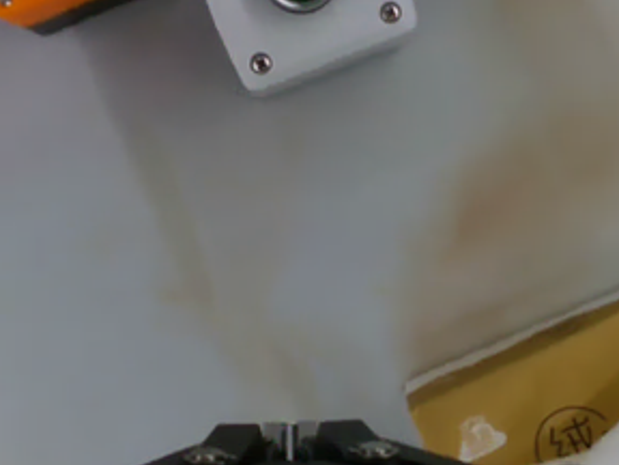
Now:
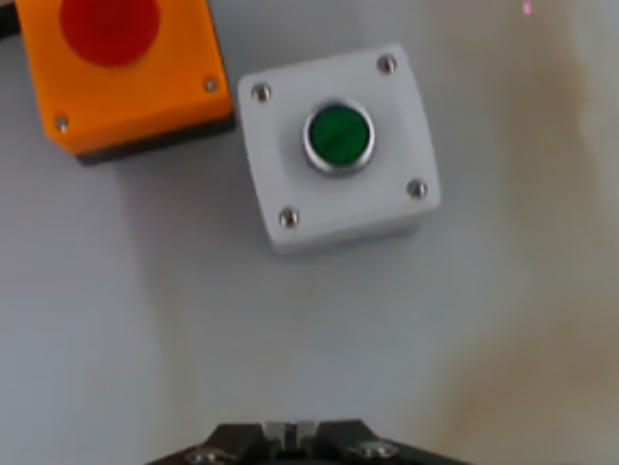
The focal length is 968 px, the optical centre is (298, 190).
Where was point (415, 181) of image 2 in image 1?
[388, 4]
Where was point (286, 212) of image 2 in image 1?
[257, 57]
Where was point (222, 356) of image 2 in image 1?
[219, 208]
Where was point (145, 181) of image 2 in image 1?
[108, 42]
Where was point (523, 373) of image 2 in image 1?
[523, 179]
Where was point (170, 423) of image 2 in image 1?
[179, 281]
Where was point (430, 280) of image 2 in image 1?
[419, 100]
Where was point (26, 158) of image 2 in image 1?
out of view
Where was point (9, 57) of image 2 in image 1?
out of view
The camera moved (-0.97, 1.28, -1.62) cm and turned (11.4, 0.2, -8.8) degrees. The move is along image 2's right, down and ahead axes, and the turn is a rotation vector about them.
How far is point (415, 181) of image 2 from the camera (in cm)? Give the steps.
In image 1: (388, 4)
Lens distortion: small
Corrected for the turn = (388, 4) rotated by (-11.4, -0.2, 8.8) degrees = (395, 213)
Parallax in y = 213 - 181 = 32 px
Pixels from centre = 213 - 190 = 23 px
Depth = (focal length * move down - pixels from centre * move ahead) / parallax = (968 * 1.28 - 23 * (-1.62)) / 32 = (1239.04 - (-37.26)) / 32 = 1276.3 / 32 = 39.9 cm
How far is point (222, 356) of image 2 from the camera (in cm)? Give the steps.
In image 1: (219, 208)
Lens distortion: small
Corrected for the turn = (219, 208) rotated by (-11.4, -0.2, 8.8) degrees = (197, 390)
Parallax in y = 390 - 356 = 34 px
Pixels from centre = 390 - 190 = 200 px
Depth = (focal length * move down - pixels from centre * move ahead) / parallax = (968 * 1.28 - 200 * (-1.62)) / 34 = (1239.04 - (-324)) / 34 = 1563.04 / 34 = 46.0 cm
